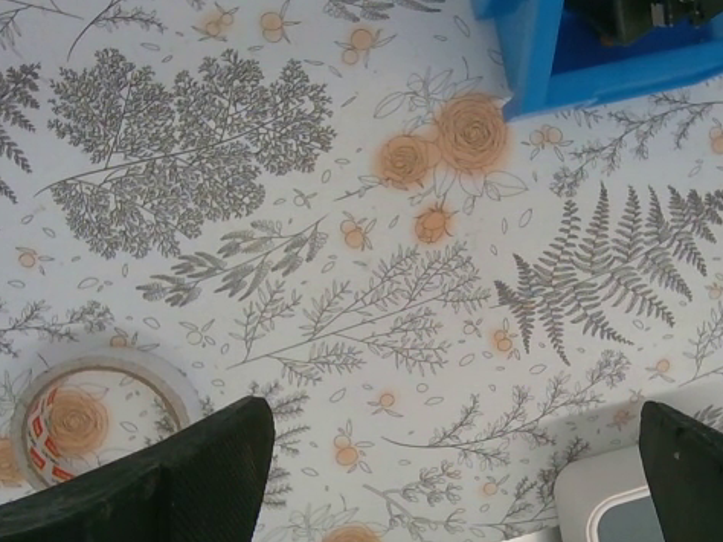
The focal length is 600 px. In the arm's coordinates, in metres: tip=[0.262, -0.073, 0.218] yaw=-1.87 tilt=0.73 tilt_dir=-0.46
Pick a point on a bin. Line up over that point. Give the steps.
Bin: pixel (534, 46)
Going straight down, the gripper lands at: (404, 317)
Gap right in the image ≈ 0.051 m
Gap up in the image ≈ 0.126 m
Image right, in the arm's axes = (cos(yaw), sin(yaw)) = (cos(-1.87), sin(-1.87)) = (-0.295, -0.956)
Image up, in the arm's axes = (-sin(yaw), cos(yaw)) = (0.956, -0.295)
Move = gap right · image right + gap up · image up = 0.051 · (-0.295, -0.956) + 0.126 · (0.956, -0.295) = (0.105, -0.086) m
New position = tip + move = (0.262, -0.073) + (0.105, -0.086) = (0.367, -0.159) m
Distance to move = √(0.105² + (-0.086)²) = 0.136 m
Lined up already (within 0.02 m)? 0.136 ≥ 0.02, so no
